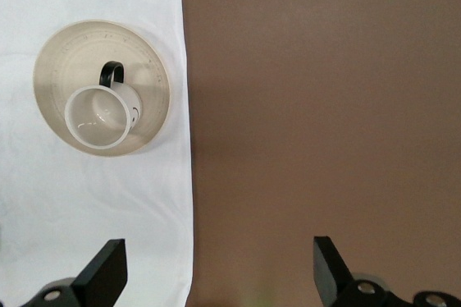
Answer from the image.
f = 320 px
The segment joining the gray plate at (66, 66) and the mug at (100, 121) has a length of 10.6 cm.
The true width of the gray plate is 23.0 cm.
The mug appears at a camera distance of 55.3 cm.
From the lens, the gray plate is about 52.9 cm away.
